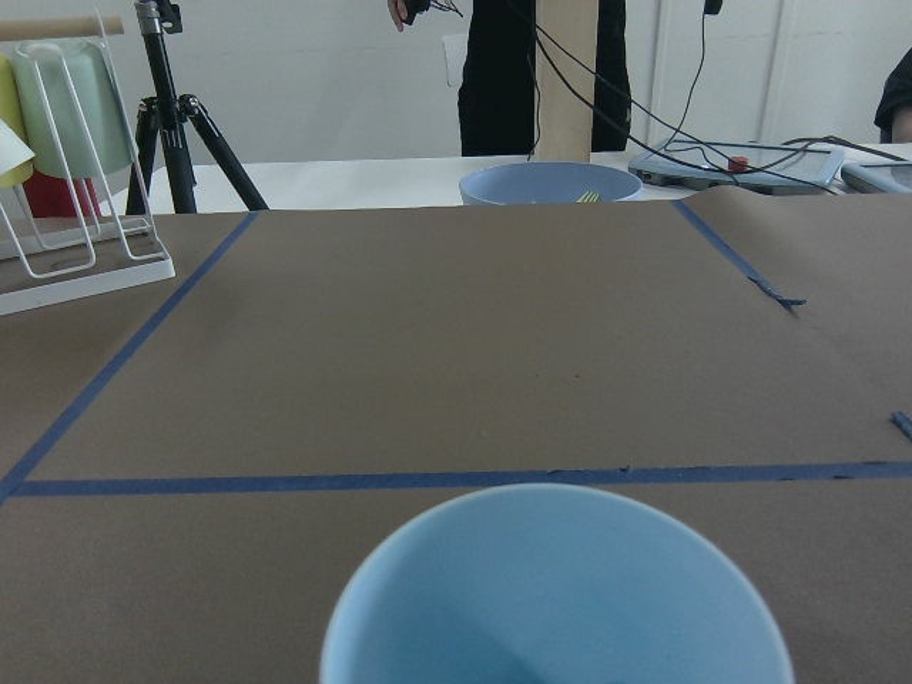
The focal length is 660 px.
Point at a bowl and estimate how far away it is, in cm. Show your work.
Pixel: (533, 181)
Endpoints: (459, 185), (639, 179)
Size in the image = sqrt((639 - 459)^2 + (185 - 179)^2) = 180 px
Actual size: about 19.8 cm
Depth = focal length * actual size / size in the image = 660 * 19.8 / 180 = 72.6 cm
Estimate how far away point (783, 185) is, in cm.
94.6
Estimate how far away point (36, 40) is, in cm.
44.0
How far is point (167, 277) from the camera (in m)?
0.492
